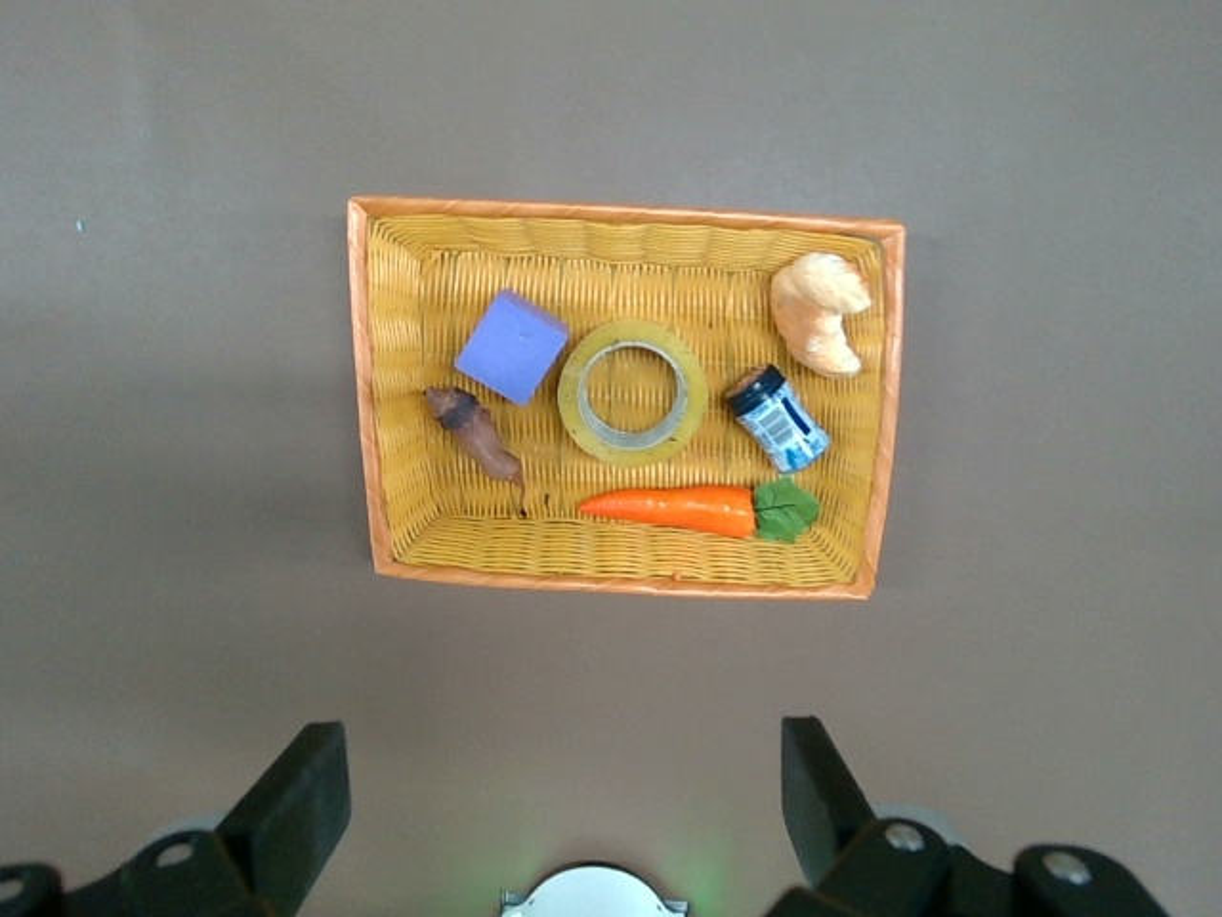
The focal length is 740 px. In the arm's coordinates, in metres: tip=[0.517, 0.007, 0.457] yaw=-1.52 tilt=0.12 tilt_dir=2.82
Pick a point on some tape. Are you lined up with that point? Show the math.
Tape: pixel (621, 447)
Where the gripper would land: (619, 410)
Offset right in the picture ≈ 0.002 m
Offset up in the picture ≈ -0.028 m
Picture right, in the arm's axes = (cos(yaw), sin(yaw)) = (cos(-1.52), sin(-1.52)) = (0.051, -0.999)
Picture up, in the arm's axes = (-sin(yaw), cos(yaw)) = (0.999, 0.051)
Move = offset right * picture right + offset up * picture up = 0.002 * (0.051, -0.999) + (-0.028) * (0.999, 0.051) = (-0.028, -0.003) m
Target = tip + move = (0.517, 0.007) + (-0.028, -0.003) = (0.489, 0.004) m
Length of the move = sqrt((-0.028)^2 + (-0.003)^2) = 0.028 m
Lined up (within 0.02 m)? 0.028 >= 0.02, so no
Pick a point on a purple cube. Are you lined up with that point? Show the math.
Purple cube: pixel (516, 344)
Where the gripper would land: (619, 410)
Offset right in the picture ≈ -0.072 m
Offset up in the picture ≈ 0.058 m
Picture right, in the arm's axes = (cos(yaw), sin(yaw)) = (cos(-1.52), sin(-1.52)) = (0.051, -0.999)
Picture up, in the arm's axes = (-sin(yaw), cos(yaw)) = (0.999, 0.051)
Move = offset right * picture right + offset up * picture up = -0.072 * (0.051, -0.999) + 0.058 * (0.999, 0.051) = (0.054, 0.075) m
Target = tip + move = (0.517, 0.007) + (0.054, 0.075) = (0.571, 0.082) m
Length of the move = sqrt(0.054^2 + 0.075^2) = 0.092 m
Lined up (within 0.02 m)? 0.092 >= 0.02, so no
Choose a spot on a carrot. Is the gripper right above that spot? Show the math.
Carrot: pixel (715, 507)
Where the gripper would land: (619, 410)
Offset right in the picture ≈ 0.076 m
Offset up in the picture ≈ -0.075 m
Picture right, in the arm's axes = (cos(yaw), sin(yaw)) = (cos(-1.52), sin(-1.52)) = (0.051, -0.999)
Picture up, in the arm's axes = (-sin(yaw), cos(yaw)) = (0.999, 0.051)
Move = offset right * picture right + offset up * picture up = 0.076 * (0.051, -0.999) + (-0.075) * (0.999, 0.051) = (-0.071, -0.080) m
Target = tip + move = (0.517, 0.007) + (-0.071, -0.080) = (0.446, -0.073) m
Length of the move = sqrt((-0.071)^2 + (-0.080)^2) = 0.107 m
Lined up (within 0.02 m)? 0.107 >= 0.02, so no
